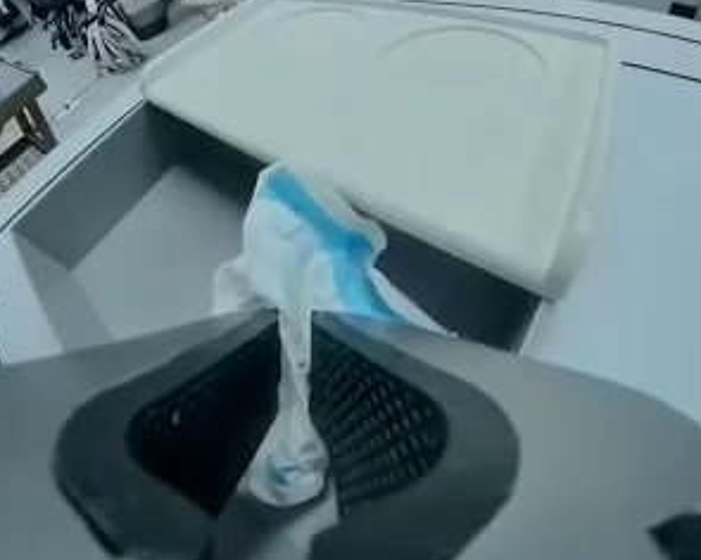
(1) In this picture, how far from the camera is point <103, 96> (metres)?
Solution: Roughly 1.863 metres.
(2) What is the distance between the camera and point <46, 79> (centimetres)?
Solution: Roughly 224.9 centimetres.
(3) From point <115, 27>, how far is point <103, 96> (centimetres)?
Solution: Roughly 50.2 centimetres.
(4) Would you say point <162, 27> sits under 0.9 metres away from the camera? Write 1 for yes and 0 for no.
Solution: 0
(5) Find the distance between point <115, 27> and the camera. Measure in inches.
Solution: Roughly 65.9 inches.
